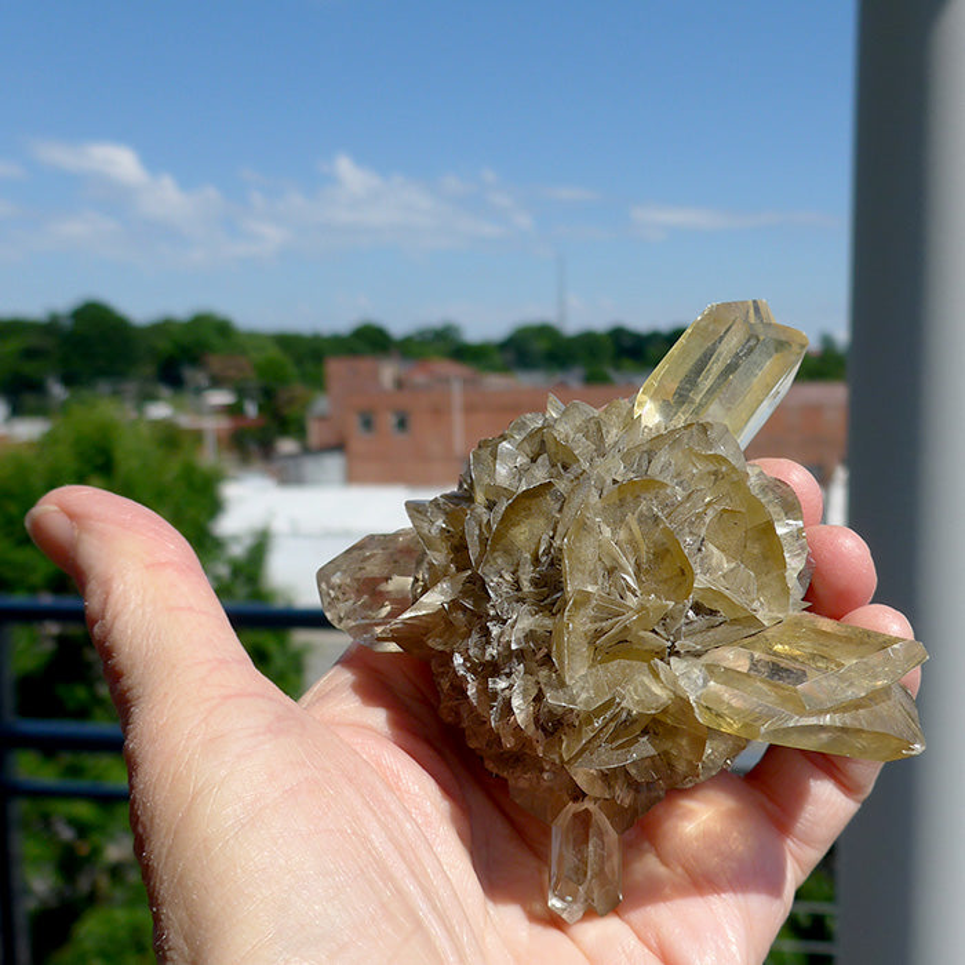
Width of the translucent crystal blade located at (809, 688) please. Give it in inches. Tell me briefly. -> 0.8 in, roughly.
